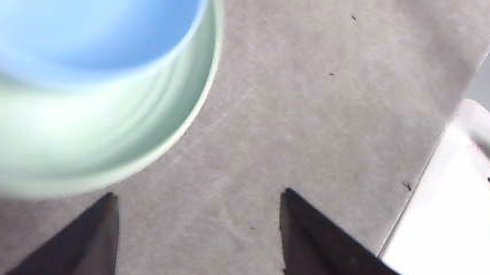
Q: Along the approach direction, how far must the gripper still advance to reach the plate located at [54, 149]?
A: around 9.9 cm
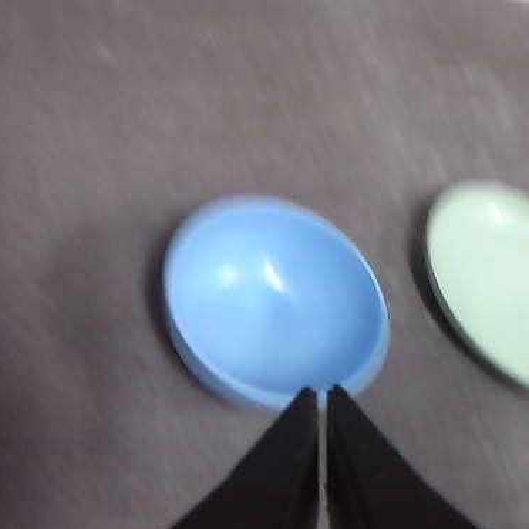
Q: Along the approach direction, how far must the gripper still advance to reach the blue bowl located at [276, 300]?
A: around 27.6 cm
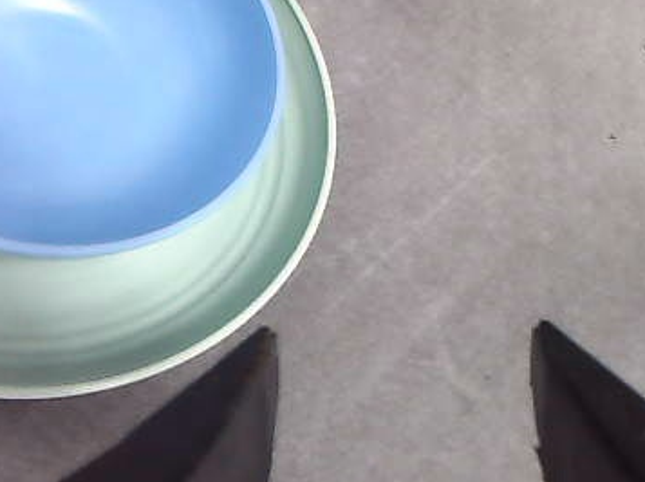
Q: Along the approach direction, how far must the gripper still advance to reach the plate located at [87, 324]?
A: around 11.2 cm
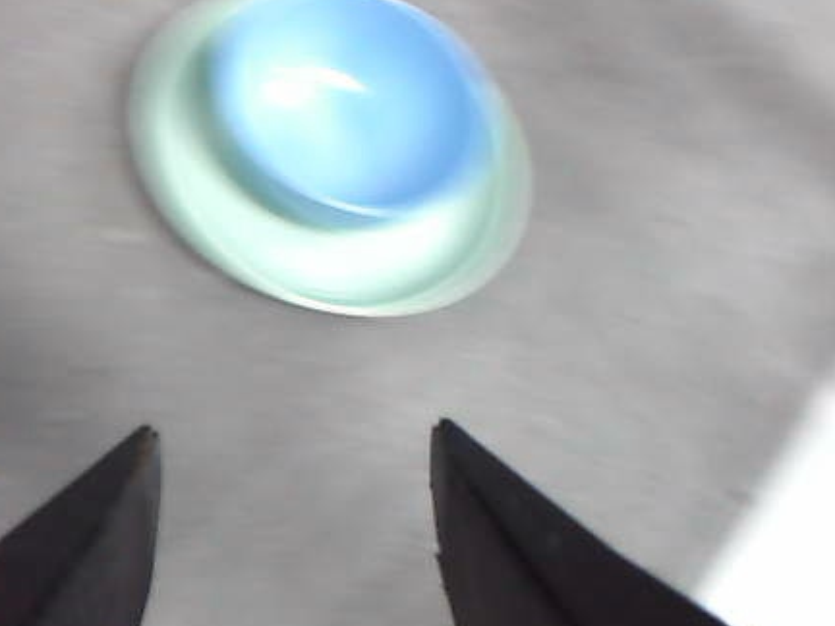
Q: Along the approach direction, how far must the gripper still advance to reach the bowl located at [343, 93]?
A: around 37.8 cm
